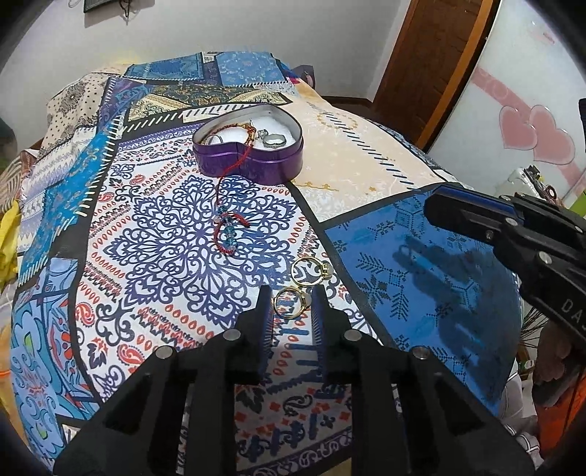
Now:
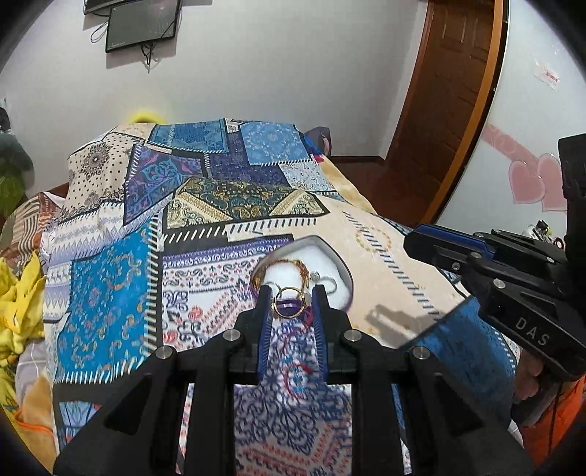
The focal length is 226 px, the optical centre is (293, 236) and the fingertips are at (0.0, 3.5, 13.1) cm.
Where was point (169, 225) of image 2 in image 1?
[130, 118]
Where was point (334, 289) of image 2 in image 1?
[283, 142]
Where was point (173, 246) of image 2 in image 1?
[131, 133]
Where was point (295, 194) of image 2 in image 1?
[259, 91]
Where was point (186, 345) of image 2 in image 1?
[119, 204]
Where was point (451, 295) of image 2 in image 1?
[428, 174]
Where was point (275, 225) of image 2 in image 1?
[232, 108]
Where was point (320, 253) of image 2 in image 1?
[274, 121]
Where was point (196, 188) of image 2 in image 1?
[160, 90]
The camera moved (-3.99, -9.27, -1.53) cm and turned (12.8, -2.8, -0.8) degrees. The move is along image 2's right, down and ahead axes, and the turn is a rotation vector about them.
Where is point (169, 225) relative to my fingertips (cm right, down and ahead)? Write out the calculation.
In image 1: (130, 118)
Lens distortion: too large to triangulate
Depth: about 26.4 cm
Right of the camera: about -16.4 cm
Down from the camera: about -1.5 cm
Offset = (right, down, depth) - fingertips = (-16.4, -1.5, 26.4) - (0.0, 3.5, 13.1) = (-16.4, -5.0, 13.3) cm
Between the fingers? no
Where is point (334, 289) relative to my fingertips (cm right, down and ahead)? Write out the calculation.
In image 1: (283, 142)
Lens distortion: too large to triangulate
Depth: about 21.7 cm
Right of the camera: about 4.0 cm
Down from the camera: about 5.3 cm
Offset = (right, down, depth) - fingertips = (4.0, 5.3, 21.7) - (0.0, 3.5, 13.1) = (4.0, 1.8, 8.6) cm
Between the fingers? no
